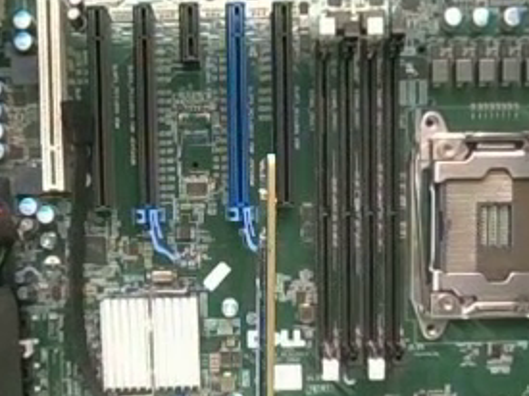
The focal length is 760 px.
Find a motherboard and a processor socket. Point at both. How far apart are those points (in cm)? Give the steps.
Motherboard: pixel (397, 83), depth ~ 33.9 cm
Processor socket: pixel (495, 195), depth ~ 34.2 cm
Offset across the image ~ 6.7 cm
Depth offset = 34.2 - 33.9 = 0.3 cm
Distance = sqrt(offset across the image**2 + depth offset**2) = sqrt(6.7**2 + 0.3**2) = 6.7 cm
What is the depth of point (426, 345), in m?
0.350
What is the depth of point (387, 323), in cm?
34.6
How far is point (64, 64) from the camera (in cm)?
33.4
